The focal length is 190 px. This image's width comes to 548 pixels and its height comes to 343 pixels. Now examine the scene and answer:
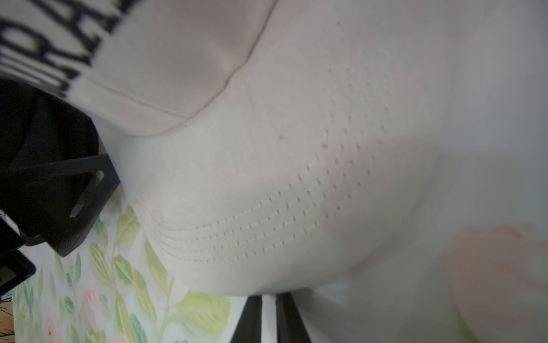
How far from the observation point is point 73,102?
73 mm

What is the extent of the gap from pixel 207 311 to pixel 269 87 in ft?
0.422

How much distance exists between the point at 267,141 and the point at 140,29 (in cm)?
5.3

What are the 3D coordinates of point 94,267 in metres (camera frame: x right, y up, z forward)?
(-0.190, -0.090, 0.209)

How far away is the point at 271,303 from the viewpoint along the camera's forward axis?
9.4cm

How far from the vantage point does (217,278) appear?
0.087 meters

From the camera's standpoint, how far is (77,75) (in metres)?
0.065

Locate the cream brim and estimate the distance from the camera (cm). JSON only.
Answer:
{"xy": [296, 178], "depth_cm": 7.2}

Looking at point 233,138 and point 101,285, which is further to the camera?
point 101,285

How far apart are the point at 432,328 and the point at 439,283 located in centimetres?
1.5

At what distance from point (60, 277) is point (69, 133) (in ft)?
0.694

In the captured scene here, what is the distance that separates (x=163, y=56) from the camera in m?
0.069

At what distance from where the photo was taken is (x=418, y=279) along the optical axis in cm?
6.8

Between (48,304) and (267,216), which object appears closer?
(267,216)

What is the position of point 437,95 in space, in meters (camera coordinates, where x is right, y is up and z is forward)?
(0.056, 0.026, 0.063)

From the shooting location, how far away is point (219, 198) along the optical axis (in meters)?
0.084

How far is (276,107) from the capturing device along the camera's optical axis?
0.074 meters

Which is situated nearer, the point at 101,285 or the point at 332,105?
the point at 332,105
